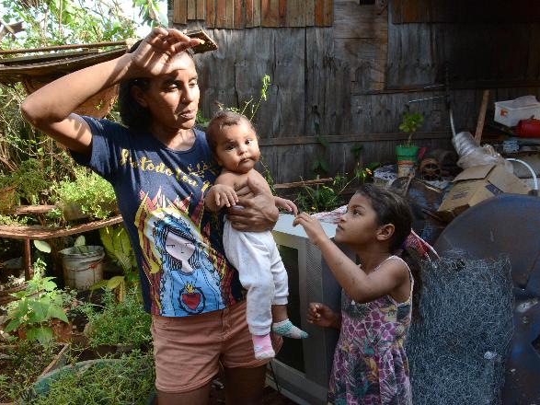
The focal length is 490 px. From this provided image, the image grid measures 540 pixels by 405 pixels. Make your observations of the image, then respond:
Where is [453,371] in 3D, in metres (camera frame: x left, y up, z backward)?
(-0.89, -0.82, -2.39)

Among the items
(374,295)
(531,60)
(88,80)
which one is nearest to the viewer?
(88,80)

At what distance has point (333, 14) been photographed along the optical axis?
5654 mm

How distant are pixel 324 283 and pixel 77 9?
436 centimetres

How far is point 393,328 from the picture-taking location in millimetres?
2057

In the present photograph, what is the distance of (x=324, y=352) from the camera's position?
2376 millimetres

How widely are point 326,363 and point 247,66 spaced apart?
400 centimetres

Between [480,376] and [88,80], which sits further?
[480,376]

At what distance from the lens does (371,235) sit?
208 cm

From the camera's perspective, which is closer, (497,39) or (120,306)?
(120,306)

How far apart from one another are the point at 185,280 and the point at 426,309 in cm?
143

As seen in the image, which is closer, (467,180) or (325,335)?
(325,335)

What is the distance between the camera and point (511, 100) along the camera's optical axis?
6202mm

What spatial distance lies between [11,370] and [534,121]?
604 centimetres

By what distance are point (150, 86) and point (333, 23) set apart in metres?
4.54

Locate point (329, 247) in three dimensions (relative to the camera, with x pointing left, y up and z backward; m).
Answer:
(-0.24, -0.18, -2.00)

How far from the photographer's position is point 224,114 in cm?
184

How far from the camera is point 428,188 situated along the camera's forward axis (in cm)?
484

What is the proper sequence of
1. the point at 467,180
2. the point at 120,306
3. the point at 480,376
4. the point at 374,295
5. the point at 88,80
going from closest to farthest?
the point at 88,80 < the point at 374,295 < the point at 480,376 < the point at 120,306 < the point at 467,180

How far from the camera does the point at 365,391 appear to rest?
2098mm

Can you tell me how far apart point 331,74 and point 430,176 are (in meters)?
1.67

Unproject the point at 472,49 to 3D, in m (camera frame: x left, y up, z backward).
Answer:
(-2.58, 1.95, -6.24)

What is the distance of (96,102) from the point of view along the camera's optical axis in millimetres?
3025
